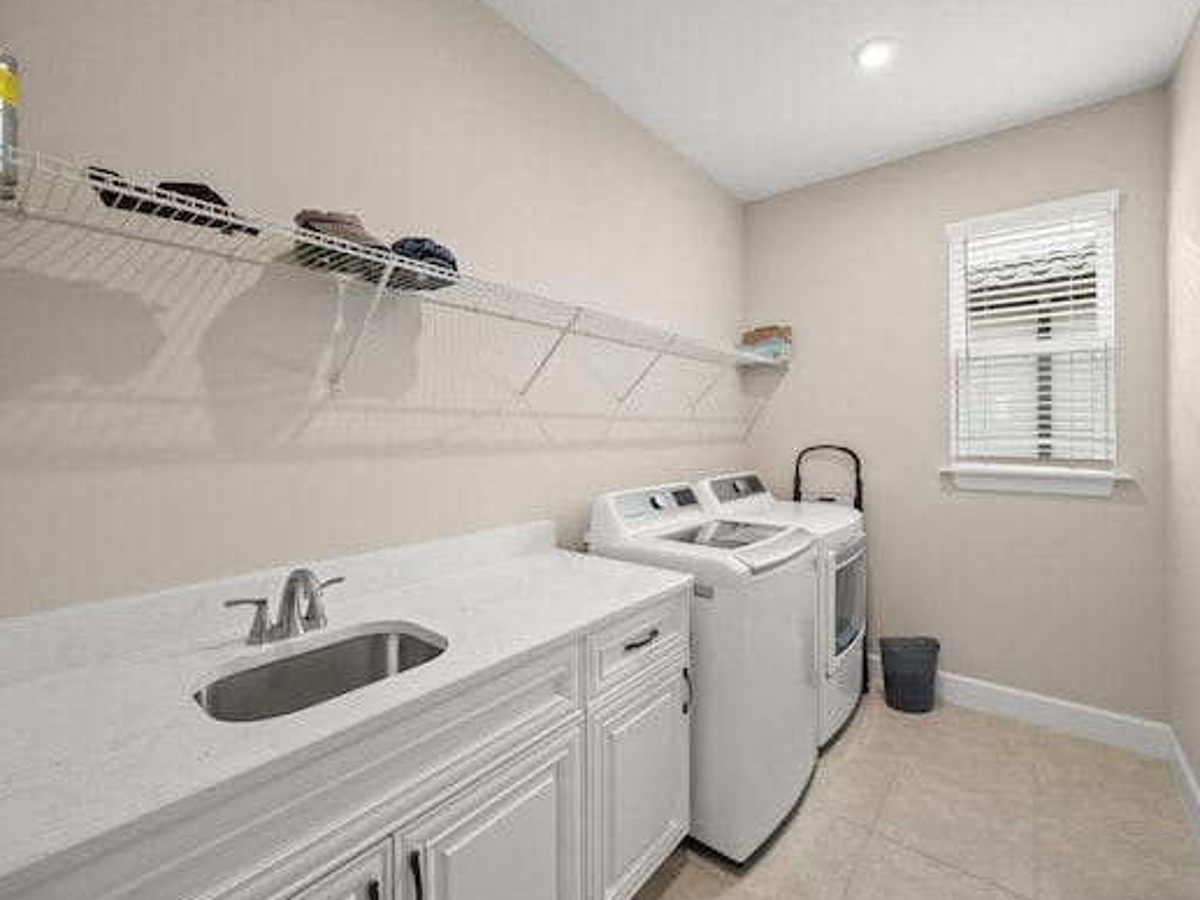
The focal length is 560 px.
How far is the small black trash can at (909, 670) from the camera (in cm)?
256.6
